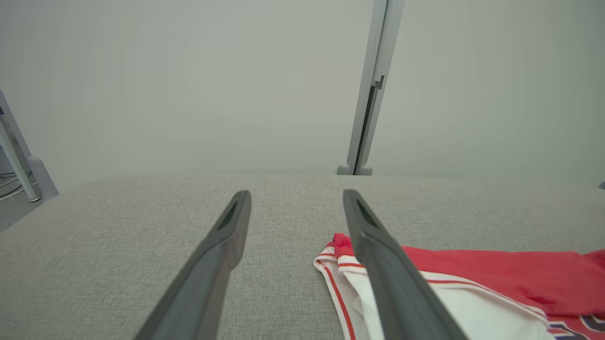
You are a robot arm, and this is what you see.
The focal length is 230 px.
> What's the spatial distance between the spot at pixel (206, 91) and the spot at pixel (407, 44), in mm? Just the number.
539
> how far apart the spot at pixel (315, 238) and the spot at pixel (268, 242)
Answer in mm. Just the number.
51
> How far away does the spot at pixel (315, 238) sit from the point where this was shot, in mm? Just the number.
254
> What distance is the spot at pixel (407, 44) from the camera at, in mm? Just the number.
583
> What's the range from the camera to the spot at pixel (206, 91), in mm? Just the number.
617
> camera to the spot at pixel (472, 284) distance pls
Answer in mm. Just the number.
192
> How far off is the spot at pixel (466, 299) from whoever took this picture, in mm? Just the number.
185
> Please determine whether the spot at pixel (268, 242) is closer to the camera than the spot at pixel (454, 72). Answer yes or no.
yes
